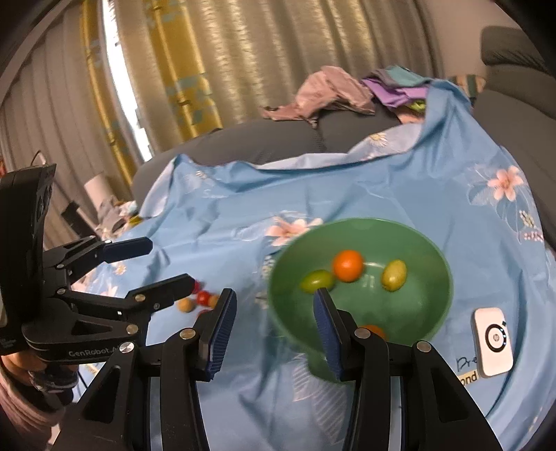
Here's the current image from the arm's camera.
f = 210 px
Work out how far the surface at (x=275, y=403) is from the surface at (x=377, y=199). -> 17 in
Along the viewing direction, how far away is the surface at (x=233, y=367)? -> 8 in
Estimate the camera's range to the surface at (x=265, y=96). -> 36 in
